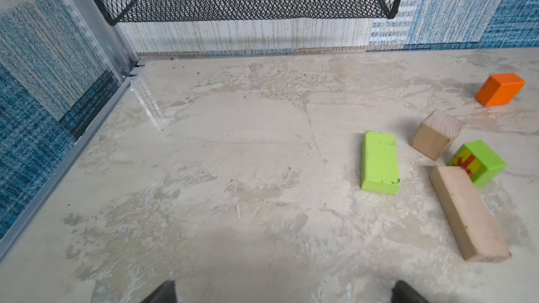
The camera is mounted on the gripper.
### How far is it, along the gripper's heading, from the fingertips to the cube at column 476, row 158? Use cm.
10.5 cm.

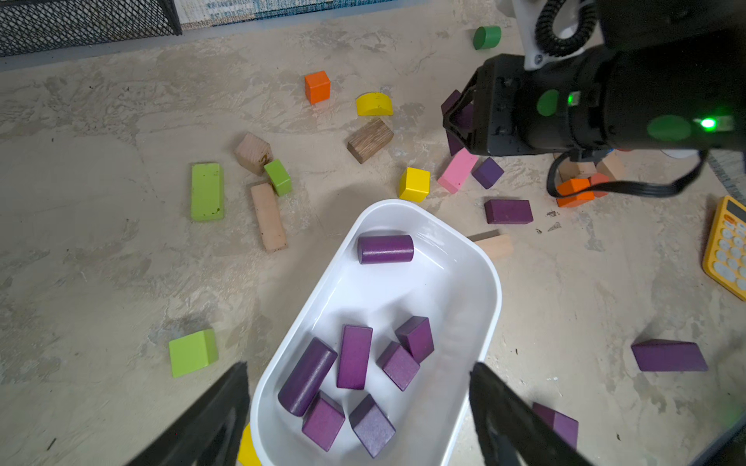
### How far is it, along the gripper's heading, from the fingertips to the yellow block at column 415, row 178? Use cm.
24.3 cm.

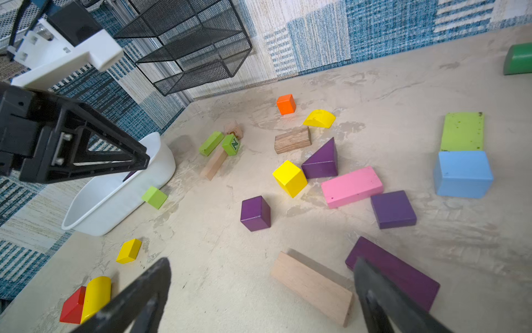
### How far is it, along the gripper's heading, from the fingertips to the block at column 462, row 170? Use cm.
8.1 cm.

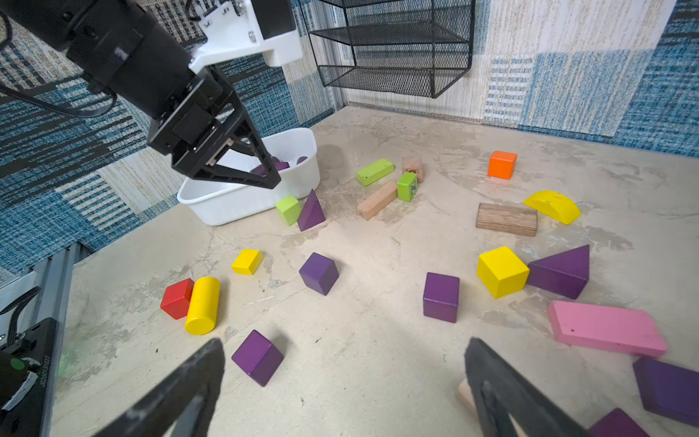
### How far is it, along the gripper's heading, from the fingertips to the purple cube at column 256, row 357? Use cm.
8.2 cm.

